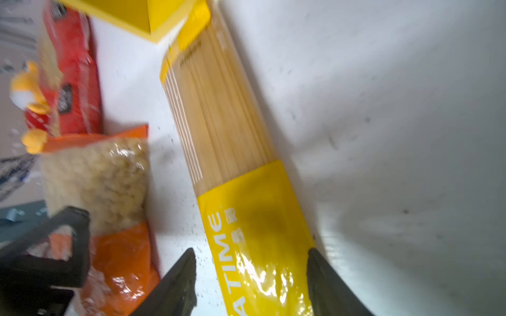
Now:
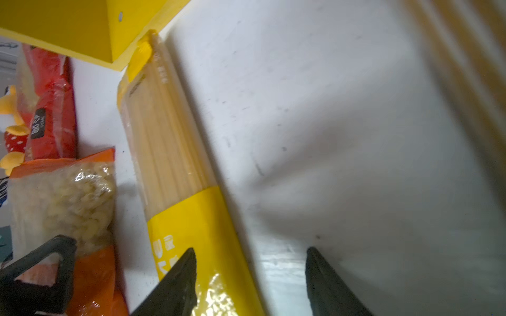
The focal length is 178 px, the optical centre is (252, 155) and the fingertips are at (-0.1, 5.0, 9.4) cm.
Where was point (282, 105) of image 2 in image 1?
[367, 73]
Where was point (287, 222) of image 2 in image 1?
[366, 197]
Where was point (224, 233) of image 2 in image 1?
[288, 208]
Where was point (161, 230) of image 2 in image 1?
[219, 203]
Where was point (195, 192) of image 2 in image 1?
[259, 166]
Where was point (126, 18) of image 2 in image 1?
out of view
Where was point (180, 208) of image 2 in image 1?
[242, 181]
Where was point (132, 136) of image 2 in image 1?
[181, 108]
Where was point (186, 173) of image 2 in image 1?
[248, 147]
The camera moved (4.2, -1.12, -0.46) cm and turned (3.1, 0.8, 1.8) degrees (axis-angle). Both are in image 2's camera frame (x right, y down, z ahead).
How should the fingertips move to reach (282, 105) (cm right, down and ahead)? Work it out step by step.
Match in image 1: (367, 73)
Lens distortion: small
With the camera's turn undone = (367, 73) rotated by (-3.1, -0.8, -1.8) degrees = (359, 82)
Disparity in x = 359 - 282 = 77 px
Pixels from centre = 359 - 252 = 107 px
Depth = (focal length * move right - pixels from centre * move ahead) / disparity = (178 * 4.2 - 107 * (-0.46)) / 77 = (747.6 - (-49.22)) / 77 = 796.82 / 77 = 10.3 cm
Right of the camera ~ 1.8 cm
Down from the camera ~ -2.7 cm
From the fingertips = (right, down, depth) - fingertips = (1.8, -2.7, 10.3) - (-0.1, 5.0, 9.4) = (1.9, -7.7, 0.9) cm
Between the fingers? no
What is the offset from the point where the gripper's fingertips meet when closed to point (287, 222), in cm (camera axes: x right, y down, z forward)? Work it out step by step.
Match in image 1: (366, 197)
Lens distortion: small
With the camera's turn undone = (366, 197) rotated by (-3.1, -0.8, -1.8) degrees = (365, 203)
Disparity in x = 365 - 287 = 78 px
Pixels from centre = 365 - 252 = 113 px
Depth = (focal length * move right - pixels from centre * move ahead) / disparity = (178 * 4.2 - 113 * (-0.46)) / 78 = (747.6 - (-51.98)) / 78 = 799.58 / 78 = 10.3 cm
Right of the camera ~ 2.0 cm
Down from the camera ~ 3.7 cm
From the fingertips = (right, down, depth) - fingertips = (2.0, 3.7, 10.3) - (-0.1, 5.0, 9.4) = (2.1, -1.3, 0.9) cm
Between the fingers? maybe
